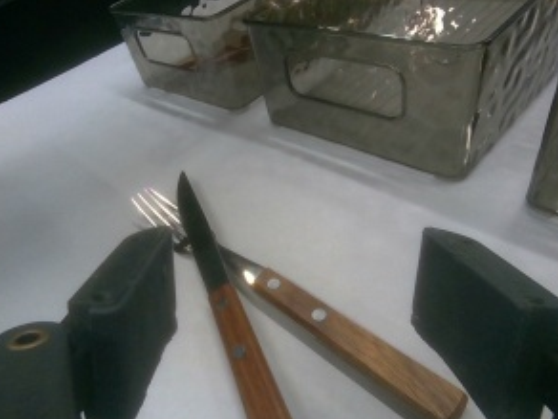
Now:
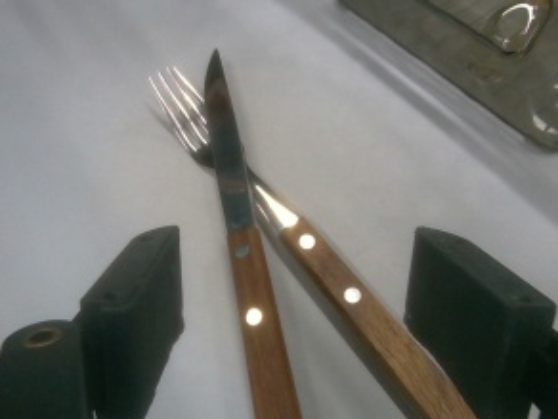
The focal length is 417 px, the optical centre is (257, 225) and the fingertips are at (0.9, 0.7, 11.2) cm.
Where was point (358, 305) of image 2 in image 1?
[325, 320]
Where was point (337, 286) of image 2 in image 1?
[304, 310]
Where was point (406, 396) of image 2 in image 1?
[382, 385]
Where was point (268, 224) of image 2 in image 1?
[242, 284]
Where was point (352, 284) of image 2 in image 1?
[317, 306]
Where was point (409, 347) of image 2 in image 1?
[376, 343]
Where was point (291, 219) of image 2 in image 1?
[258, 271]
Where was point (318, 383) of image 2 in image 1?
[307, 400]
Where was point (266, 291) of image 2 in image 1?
[245, 327]
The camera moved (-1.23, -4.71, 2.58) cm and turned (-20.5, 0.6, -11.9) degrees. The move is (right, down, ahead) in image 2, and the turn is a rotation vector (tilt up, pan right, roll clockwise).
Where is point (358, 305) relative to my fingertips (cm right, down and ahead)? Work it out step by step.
In image 1: (325, 320)
Lens distortion: small
With the camera's turn undone = (325, 320) rotated by (20.5, -0.6, 11.9) degrees = (314, 181)
Shift in y = 181 - 305 = -124 px
Pixels from centre = 181 - 225 = -44 px
Depth = (focal length · move down - pixels from centre · move ahead) / shift = (417 · (-4.71) - (-44) · 2.58) / (-124) = (-1964.07 - (-113.52)) / (-124) = -1850.55 / (-124) = 14.9 cm
Right of the camera = (x - centre x) · depth / focal length = (358 - 257) · 14.9 / 417 = 3.6 cm
Down from the camera = (y - centre y) · depth / focal length = (305 - 225) · 14.9 / 417 = 2.9 cm
Offset = (right, down, depth) - fingertips = (3.6, 2.9, 14.9) - (0.9, 0.7, 11.2) = (2.7, 2.2, 3.7) cm
Between the fingers? no
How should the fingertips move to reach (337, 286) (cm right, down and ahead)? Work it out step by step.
In image 1: (304, 310)
Lens distortion: small
With the camera's turn undone = (304, 310) rotated by (20.5, -0.6, 11.9) degrees = (296, 168)
Shift in y = 168 - 286 = -118 px
Pixels from centre = 168 - 225 = -57 px
Depth = (focal length · move down - pixels from centre · move ahead) / shift = (417 · (-4.71) - (-57) · 2.58) / (-118) = (-1964.07 - (-147.06)) / (-118) = -1817.01 / (-118) = 15.4 cm
Right of the camera = (x - centre x) · depth / focal length = (337 - 257) · 15.4 / 417 = 3.0 cm
Down from the camera = (y - centre y) · depth / focal length = (286 - 225) · 15.4 / 417 = 2.3 cm
Offset = (right, down, depth) - fingertips = (3.0, 2.3, 15.4) - (0.9, 0.7, 11.2) = (2.1, 1.6, 4.2) cm
Between the fingers? no
